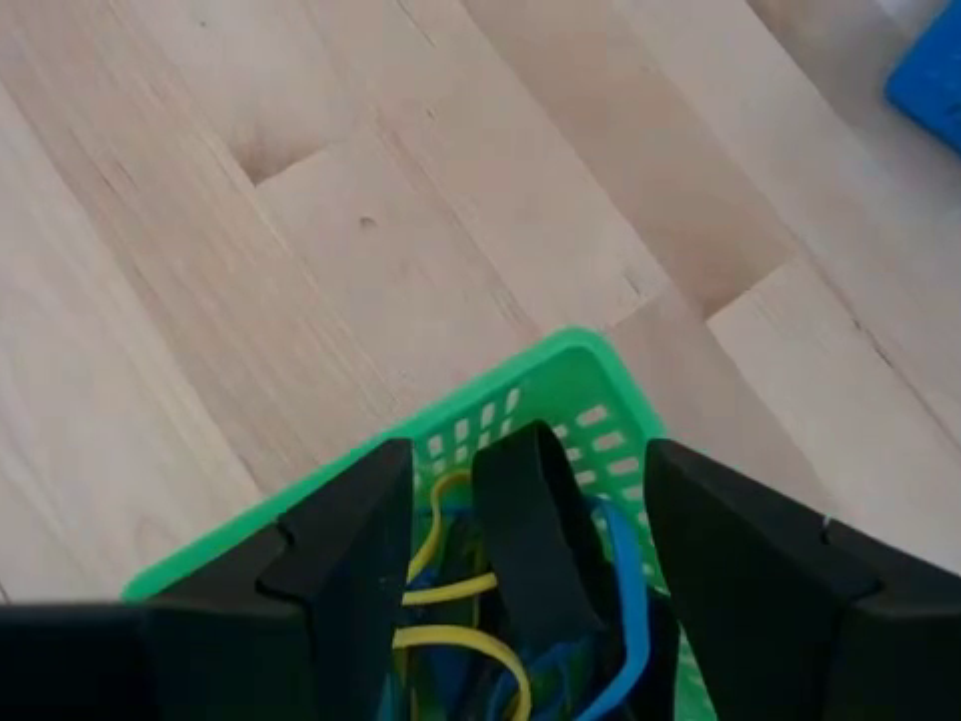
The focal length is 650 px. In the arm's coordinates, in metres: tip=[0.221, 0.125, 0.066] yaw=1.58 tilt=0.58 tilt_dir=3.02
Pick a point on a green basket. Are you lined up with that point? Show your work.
Green basket: at (499, 401)
Where the gripper would land: (503, 477)
Offset right in the picture ~ -0.002 m
Offset up in the picture ~ 0.016 m
Picture right, in the arm's axes = (cos(yaw), sin(yaw)) = (cos(1.58), sin(1.58)) = (-0.009, 1.000)
Picture up, in the arm's axes = (-sin(yaw), cos(yaw)) = (-1.000, -0.009)
Move = offset right * picture right + offset up * picture up = -0.002 * (-0.009, 1.000) + 0.016 * (-1.000, -0.009) = (-0.016, -0.002) m
Target = tip + move = (0.221, 0.125) + (-0.016, -0.002) = (0.205, 0.123) m
Length of the move = sqrt((-0.016)**2 + (-0.002)**2) = 0.016 m
Lined up (within 0.02 m)? 0.016 < 0.02, so yes
